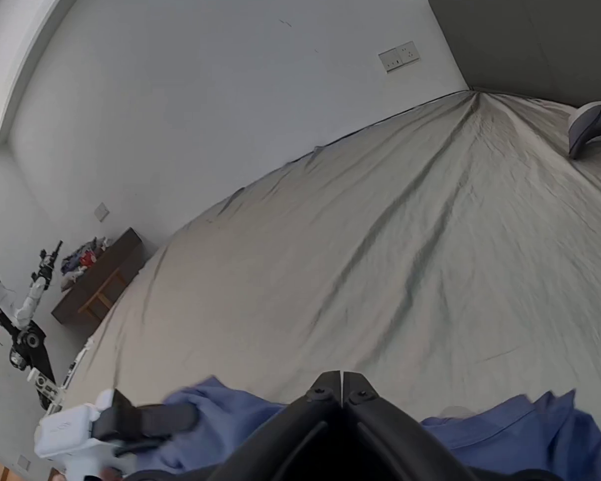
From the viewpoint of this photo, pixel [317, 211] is 0.677 m away.
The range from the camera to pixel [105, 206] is 1.802 m.
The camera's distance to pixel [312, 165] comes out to 1.117 m.
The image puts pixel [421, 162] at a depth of 0.582 m.
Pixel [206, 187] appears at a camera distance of 1.611 m.
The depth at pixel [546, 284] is 0.199 m.
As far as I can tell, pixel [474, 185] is 0.398 m from the camera.
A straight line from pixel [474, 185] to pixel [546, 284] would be 0.245 m long.
